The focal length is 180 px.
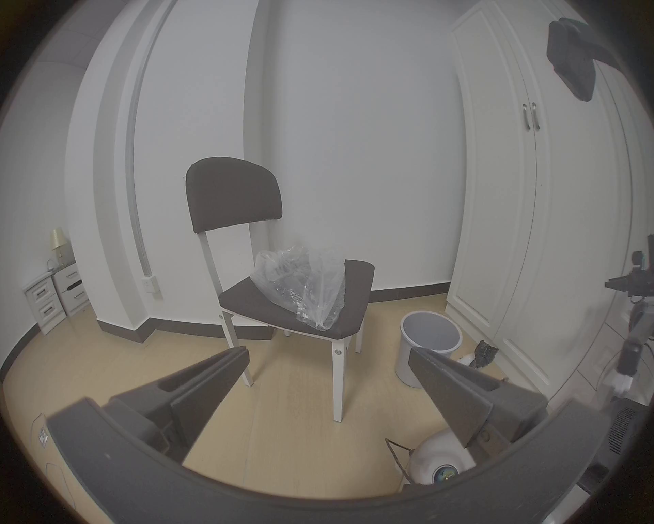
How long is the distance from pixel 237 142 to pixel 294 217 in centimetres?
46.9

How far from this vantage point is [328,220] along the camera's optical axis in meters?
0.946

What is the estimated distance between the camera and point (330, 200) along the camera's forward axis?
0.910 meters

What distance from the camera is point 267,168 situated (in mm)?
821

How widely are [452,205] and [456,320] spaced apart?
0.725 m

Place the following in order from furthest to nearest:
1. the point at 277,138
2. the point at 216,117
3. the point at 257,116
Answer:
the point at 277,138 > the point at 257,116 > the point at 216,117

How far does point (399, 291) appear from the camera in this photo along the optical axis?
114.3cm

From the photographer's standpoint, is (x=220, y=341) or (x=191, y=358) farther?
(x=220, y=341)

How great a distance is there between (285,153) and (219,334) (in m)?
1.014

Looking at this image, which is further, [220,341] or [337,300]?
[220,341]

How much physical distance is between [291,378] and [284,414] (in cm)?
15.7

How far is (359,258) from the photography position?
1.037 meters

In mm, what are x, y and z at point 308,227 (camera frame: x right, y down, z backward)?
(-105, -192, -949)

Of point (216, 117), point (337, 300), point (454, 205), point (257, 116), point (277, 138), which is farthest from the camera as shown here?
point (454, 205)

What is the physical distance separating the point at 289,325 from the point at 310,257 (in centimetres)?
23.1

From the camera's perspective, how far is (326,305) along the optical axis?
33.1cm

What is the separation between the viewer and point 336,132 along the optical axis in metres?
0.786

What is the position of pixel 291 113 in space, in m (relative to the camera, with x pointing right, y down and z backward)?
(-0.184, -0.768, -0.732)

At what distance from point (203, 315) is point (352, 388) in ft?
2.595

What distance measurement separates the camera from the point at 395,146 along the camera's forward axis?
82.8 cm

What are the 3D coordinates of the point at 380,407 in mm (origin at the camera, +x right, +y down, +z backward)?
(192, 517, -500)

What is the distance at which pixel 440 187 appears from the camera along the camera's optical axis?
92.0cm

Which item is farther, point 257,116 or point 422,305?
point 422,305
